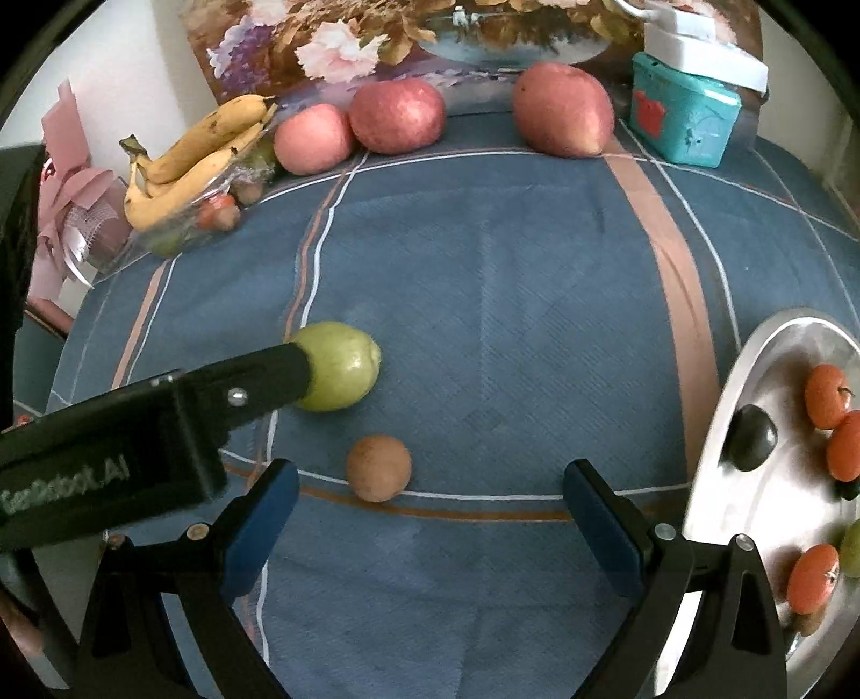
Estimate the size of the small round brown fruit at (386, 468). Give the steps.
Real size ≈ 2.4 cm
Opposite edges: (346, 468), (410, 468)
Size in pixels = 410 − 346 = 64 px
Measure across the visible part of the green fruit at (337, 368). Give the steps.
Real size ≈ 3.5 cm
Opposite edges: (334, 321), (340, 409)
Size in pixels = √((340 − 334)² + (409 − 321)²) = 88 px
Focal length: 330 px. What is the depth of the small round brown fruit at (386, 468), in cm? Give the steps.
Distance = focal length × real size ÷ size in pixels = 330 × 2.4 ÷ 64 = 12.4 cm
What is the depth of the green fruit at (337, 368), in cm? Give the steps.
Distance = focal length × real size ÷ size in pixels = 330 × 3.5 ÷ 88 = 13.1 cm
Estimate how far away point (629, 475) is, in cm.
10.7
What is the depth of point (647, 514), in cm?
9.9
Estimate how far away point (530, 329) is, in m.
0.14
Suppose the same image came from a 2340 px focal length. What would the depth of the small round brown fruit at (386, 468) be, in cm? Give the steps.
Distance = focal length × real size ÷ size in pixels = 2340 × 2.4 ÷ 64 = 87.8 cm
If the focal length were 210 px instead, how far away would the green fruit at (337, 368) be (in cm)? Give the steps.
Distance = focal length × real size ÷ size in pixels = 210 × 3.5 ÷ 88 = 8.4 cm
